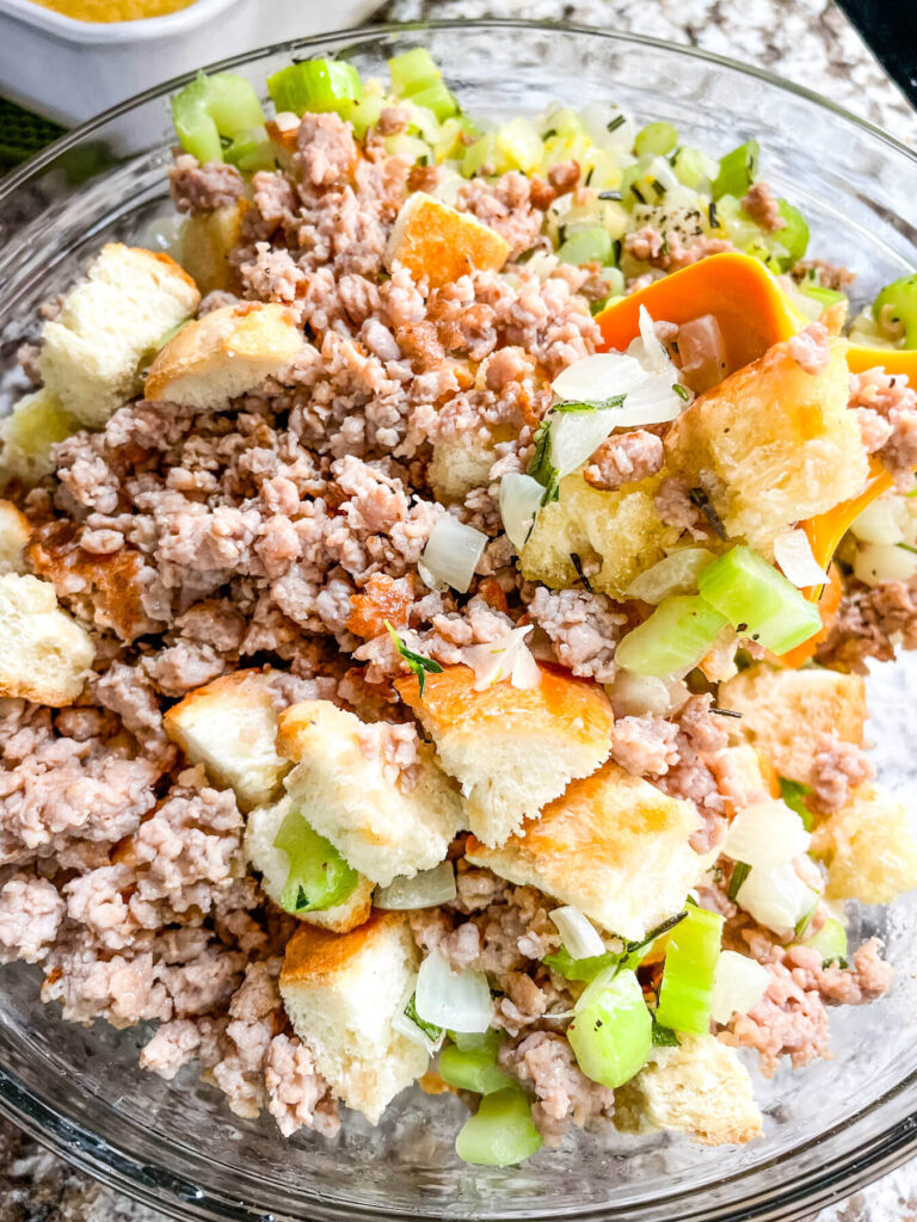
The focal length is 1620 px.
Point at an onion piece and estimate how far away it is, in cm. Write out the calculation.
Pixel: (670, 575)
Opposite edges: (629, 597), (712, 553)
Size in pixels = √((712 - 629)² + (597 - 553)²) = 94 px
Actual size ≈ 1.6 cm
Depth = focal length · actual size / size in pixels = 1620 · 1.6 / 94 = 27.6 cm
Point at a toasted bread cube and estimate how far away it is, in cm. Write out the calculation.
Pixel: (607, 851)
Opposite edges: (465, 846), (705, 861)
Size in pixels = √((705 - 465)² + (861 - 846)²) = 240 px
Actual size ≈ 4.0 cm
Depth = focal length · actual size / size in pixels = 1620 · 4.0 / 240 = 27.0 cm
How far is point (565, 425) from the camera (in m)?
0.271
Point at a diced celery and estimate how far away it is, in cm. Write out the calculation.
Pixel: (690, 973)
Opposite edges: (679, 1030), (702, 908)
Size in pixels = √((702 - 679)² + (1030 - 908)²) = 124 px
Actual size ≈ 2.2 cm
Depth = focal length · actual size / size in pixels = 1620 · 2.2 / 124 = 28.7 cm
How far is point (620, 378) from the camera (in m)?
0.274
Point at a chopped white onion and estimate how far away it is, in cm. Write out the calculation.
Pixel: (598, 377)
Opposite edges: (552, 389), (644, 368)
Size in pixels = √((644 - 552)² + (389 - 368)²) = 94 px
Actual size ≈ 1.6 cm
Depth = focal length · actual size / size in pixels = 1620 · 1.6 / 94 = 27.6 cm
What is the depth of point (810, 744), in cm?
31.4
